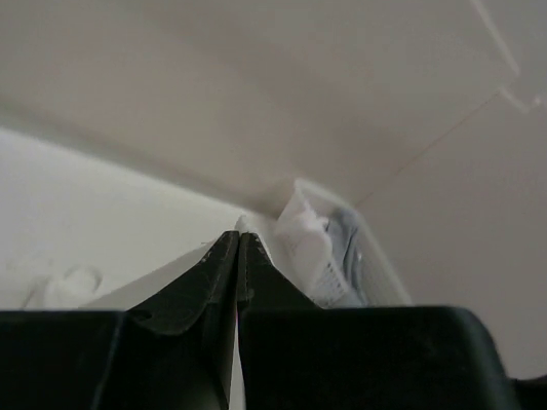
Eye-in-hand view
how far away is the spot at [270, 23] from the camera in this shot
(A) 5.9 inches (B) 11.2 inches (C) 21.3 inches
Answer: C
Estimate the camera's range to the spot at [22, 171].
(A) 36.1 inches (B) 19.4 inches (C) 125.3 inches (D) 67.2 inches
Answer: B
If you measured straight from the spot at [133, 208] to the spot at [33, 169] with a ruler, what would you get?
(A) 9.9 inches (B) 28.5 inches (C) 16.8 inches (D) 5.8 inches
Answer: D
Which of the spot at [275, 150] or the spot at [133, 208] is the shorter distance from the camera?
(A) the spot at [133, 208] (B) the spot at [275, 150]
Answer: A
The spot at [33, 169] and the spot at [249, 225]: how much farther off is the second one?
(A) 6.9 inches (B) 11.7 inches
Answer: B
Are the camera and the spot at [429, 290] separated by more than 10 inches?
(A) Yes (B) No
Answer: A
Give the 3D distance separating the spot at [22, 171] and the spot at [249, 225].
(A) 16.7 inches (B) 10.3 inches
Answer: A
